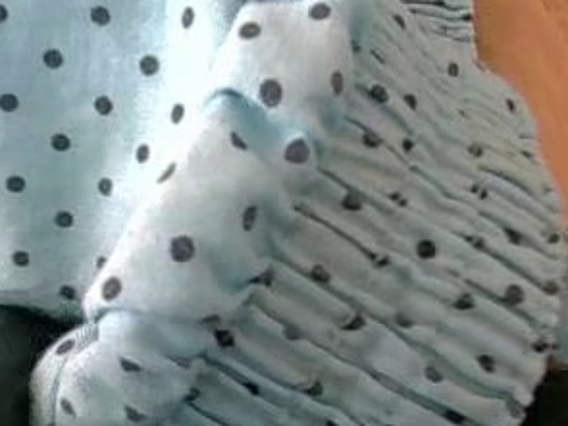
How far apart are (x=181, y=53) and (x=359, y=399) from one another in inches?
1.35

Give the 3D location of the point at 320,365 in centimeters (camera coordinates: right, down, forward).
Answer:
(0.3, 1.3, 6.6)

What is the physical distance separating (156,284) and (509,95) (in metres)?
0.048

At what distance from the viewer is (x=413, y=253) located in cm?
7.3

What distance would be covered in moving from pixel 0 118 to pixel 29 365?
0.078 feet

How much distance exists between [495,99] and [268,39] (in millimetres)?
31

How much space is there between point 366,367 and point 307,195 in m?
0.015

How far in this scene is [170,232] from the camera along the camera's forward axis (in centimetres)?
6.1

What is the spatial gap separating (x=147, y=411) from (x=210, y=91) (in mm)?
28

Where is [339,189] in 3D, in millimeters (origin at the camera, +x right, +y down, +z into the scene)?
(5, -2, 71)

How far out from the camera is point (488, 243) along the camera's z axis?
78 mm

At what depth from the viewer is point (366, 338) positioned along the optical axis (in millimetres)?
68

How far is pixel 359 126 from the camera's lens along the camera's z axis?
7.3cm

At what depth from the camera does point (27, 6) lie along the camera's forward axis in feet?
0.238

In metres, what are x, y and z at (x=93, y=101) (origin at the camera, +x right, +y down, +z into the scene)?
(-0.018, -0.011, 0.073)

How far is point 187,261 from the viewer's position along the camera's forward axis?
0.061 meters

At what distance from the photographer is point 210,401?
0.222ft

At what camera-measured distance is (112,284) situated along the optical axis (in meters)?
0.062
